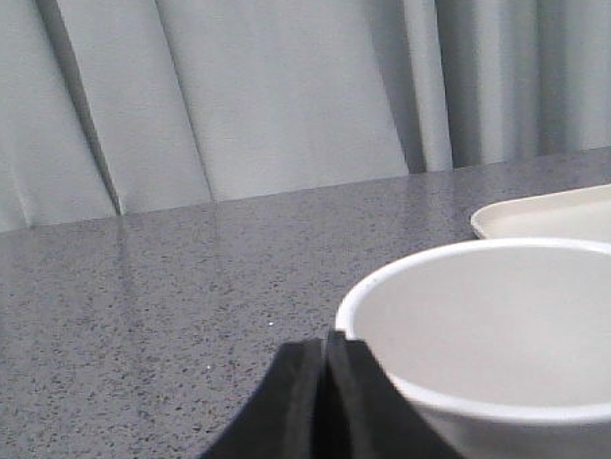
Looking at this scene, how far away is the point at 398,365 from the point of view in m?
0.191

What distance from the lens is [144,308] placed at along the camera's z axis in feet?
1.362

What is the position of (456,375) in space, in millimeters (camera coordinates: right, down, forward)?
(47, 45, 203)

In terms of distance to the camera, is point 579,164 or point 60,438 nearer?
point 60,438

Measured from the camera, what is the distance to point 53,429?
0.300m

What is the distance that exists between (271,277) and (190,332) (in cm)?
7.8

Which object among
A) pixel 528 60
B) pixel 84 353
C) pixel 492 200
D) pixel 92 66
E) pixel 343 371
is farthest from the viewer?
pixel 528 60

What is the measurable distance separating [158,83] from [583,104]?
1.286ft

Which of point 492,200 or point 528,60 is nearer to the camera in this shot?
point 492,200

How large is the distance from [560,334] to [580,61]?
1.594 ft

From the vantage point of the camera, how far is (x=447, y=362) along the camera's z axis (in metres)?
0.202

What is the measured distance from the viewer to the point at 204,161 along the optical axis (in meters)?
0.613

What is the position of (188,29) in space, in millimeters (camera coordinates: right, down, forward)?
(-99, -170, 567)

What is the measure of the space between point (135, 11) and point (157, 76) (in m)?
0.054

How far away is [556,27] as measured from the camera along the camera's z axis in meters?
0.609

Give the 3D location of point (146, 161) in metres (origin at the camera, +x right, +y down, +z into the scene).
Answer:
(-0.144, -0.062, 0.606)

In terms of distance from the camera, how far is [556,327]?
19.9 centimetres

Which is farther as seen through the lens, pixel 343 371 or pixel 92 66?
pixel 92 66

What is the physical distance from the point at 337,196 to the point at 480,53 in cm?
18.2

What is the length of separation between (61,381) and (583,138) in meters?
0.513

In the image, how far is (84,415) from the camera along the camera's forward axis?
0.308 metres

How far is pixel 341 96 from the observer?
59.3 cm

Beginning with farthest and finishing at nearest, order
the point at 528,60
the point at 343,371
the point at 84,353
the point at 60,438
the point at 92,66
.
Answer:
1. the point at 528,60
2. the point at 92,66
3. the point at 84,353
4. the point at 60,438
5. the point at 343,371
